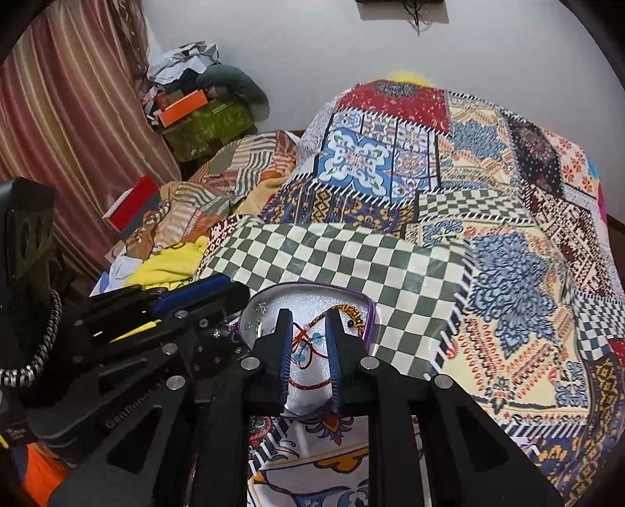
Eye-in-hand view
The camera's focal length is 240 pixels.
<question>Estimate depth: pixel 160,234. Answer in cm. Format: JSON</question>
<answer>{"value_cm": 62.9}</answer>
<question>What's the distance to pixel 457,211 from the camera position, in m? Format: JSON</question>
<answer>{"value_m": 0.256}</answer>
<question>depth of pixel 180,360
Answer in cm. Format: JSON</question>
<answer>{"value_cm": 8.1}</answer>
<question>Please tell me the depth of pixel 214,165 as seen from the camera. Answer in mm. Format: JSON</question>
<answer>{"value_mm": 881}</answer>
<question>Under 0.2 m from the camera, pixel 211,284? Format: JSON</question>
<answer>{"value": true}</answer>
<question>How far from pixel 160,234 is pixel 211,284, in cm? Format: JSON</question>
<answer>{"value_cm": 61.6}</answer>
